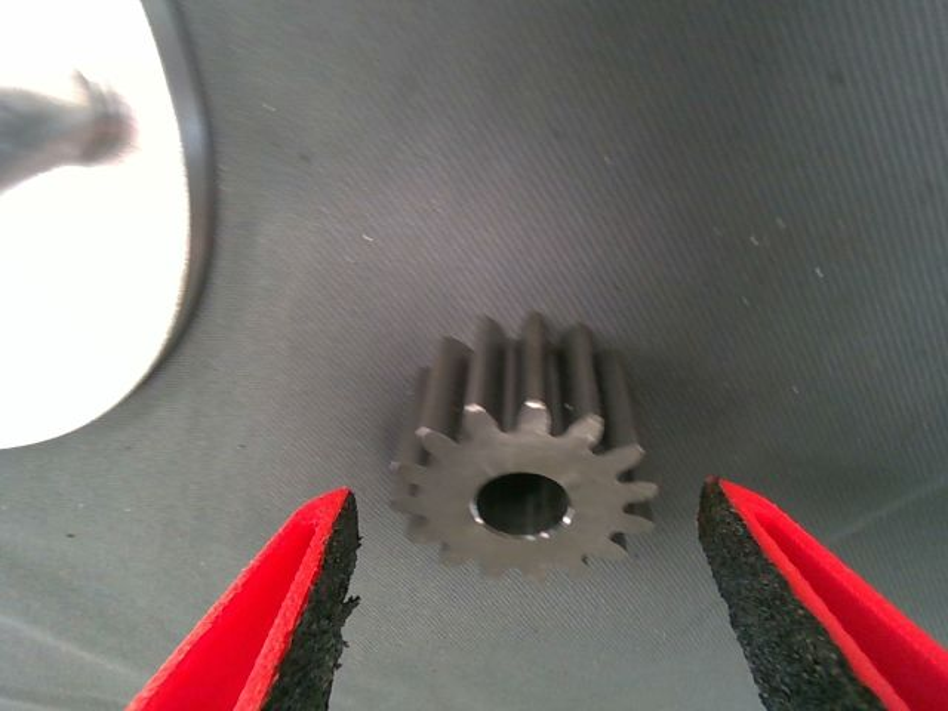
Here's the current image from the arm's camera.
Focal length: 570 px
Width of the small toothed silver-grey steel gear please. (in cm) about 3.5 cm
